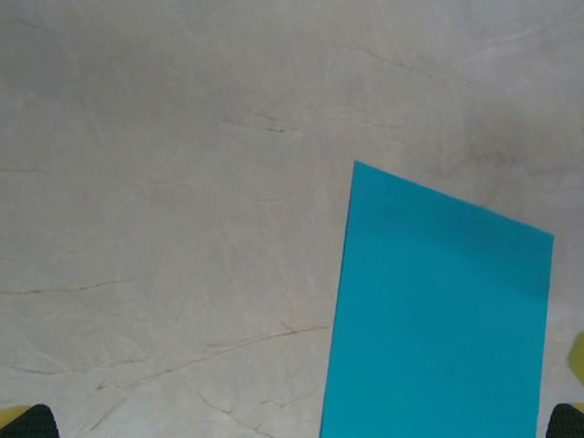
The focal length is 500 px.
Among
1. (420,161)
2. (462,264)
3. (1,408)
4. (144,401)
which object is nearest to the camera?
(1,408)

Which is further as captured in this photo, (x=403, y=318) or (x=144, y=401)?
(x=403, y=318)

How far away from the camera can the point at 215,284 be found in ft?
0.59

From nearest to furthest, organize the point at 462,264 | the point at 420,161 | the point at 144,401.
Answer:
the point at 144,401 → the point at 420,161 → the point at 462,264

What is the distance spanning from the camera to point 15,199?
0.461 feet

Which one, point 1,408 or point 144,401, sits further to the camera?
point 144,401

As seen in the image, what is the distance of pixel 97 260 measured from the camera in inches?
6.05

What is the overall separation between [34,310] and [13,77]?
0.07 metres

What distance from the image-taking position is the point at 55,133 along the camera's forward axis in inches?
5.81

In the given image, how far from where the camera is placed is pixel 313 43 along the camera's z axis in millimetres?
210

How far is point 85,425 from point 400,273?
0.496 feet

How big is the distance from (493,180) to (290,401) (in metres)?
0.18

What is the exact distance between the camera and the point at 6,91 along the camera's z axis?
0.14 m

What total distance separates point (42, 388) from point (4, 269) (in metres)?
0.04

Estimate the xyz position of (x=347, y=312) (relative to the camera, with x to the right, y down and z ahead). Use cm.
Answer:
(2.5, 4.1, 21.8)

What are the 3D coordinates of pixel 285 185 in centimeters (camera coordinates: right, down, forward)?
(-0.2, -1.3, 19.9)

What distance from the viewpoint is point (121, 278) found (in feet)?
0.52

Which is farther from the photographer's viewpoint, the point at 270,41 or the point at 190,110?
the point at 270,41

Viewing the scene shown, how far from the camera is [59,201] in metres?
0.15

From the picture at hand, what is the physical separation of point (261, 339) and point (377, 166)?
96 millimetres

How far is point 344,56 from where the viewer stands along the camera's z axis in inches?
8.68

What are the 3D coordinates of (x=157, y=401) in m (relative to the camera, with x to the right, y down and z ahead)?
(-0.045, 0.061, 0.164)

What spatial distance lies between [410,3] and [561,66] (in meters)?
0.17
